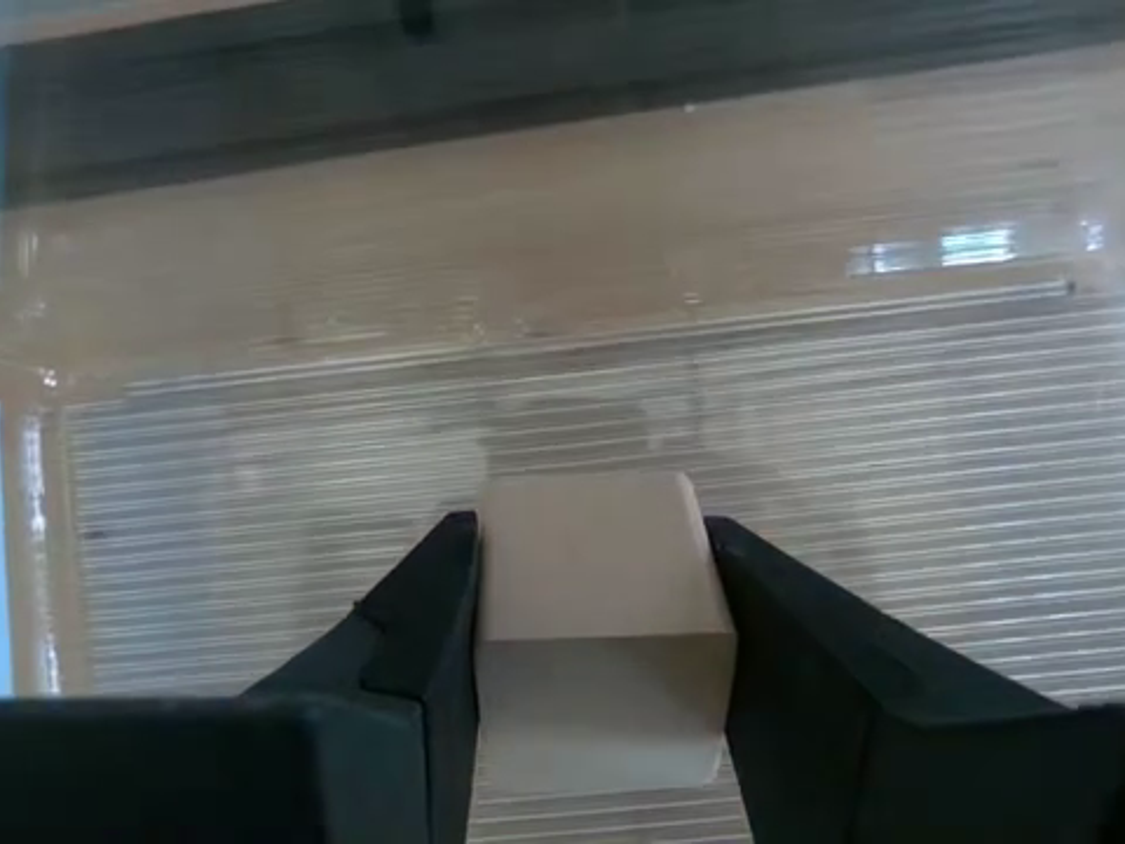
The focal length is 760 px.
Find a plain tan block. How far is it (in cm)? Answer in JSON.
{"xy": [591, 615], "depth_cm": 8.7}
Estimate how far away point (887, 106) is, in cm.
14.3
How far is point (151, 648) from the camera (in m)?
0.134
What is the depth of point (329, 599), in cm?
13.6
